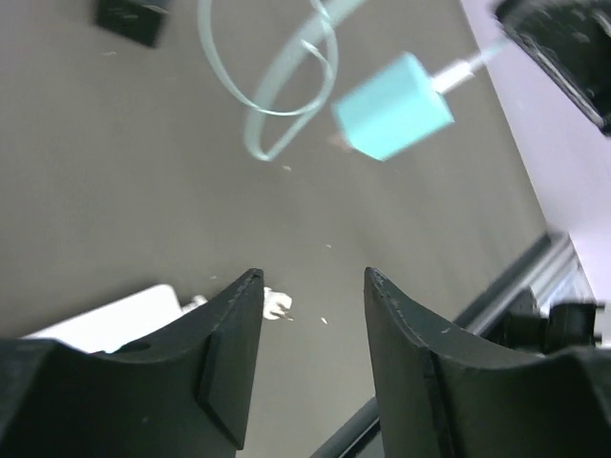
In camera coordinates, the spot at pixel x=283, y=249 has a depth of 17 inches.
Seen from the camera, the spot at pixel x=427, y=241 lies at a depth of 22 inches.
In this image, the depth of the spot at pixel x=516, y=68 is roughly 29 inches.
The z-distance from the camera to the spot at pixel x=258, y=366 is 15 inches.
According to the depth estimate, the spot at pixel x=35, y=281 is 12 inches from the camera.
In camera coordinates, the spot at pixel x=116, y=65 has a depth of 14 inches.
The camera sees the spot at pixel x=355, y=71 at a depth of 21 inches.
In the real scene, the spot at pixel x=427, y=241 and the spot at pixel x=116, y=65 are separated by 18 inches, point to point.
